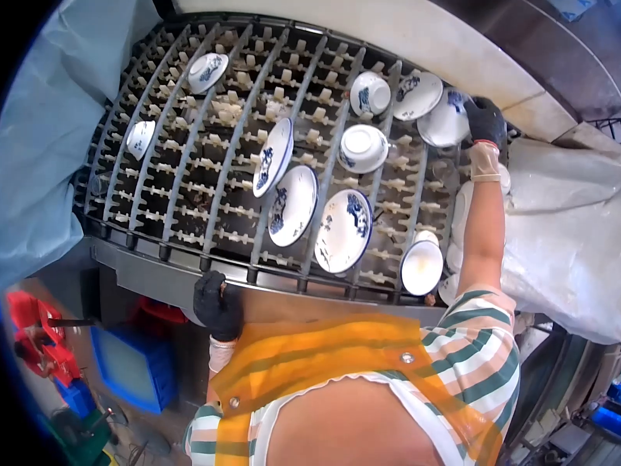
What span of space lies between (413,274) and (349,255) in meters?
0.146

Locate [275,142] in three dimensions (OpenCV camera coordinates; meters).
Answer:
(-0.075, -0.179, 0.454)

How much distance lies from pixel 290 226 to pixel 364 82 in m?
0.341

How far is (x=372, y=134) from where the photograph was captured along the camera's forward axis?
0.440m

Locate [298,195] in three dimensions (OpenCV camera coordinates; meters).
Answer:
(-0.023, -0.068, 0.435)

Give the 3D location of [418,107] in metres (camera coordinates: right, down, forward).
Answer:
(0.235, -0.288, 0.446)

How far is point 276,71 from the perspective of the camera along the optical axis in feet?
1.581

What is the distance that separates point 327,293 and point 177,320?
970 mm

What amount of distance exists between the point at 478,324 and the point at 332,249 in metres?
0.293

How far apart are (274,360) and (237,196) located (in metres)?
0.734

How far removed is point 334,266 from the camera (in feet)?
1.388

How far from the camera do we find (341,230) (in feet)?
1.466

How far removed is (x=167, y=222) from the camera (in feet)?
1.418

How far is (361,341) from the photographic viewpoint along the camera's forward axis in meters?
0.243

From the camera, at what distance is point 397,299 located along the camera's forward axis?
18.66 inches

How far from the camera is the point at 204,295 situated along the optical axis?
355 mm

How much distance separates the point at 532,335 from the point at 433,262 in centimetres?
206.7

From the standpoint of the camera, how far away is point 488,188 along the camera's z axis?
31.9cm
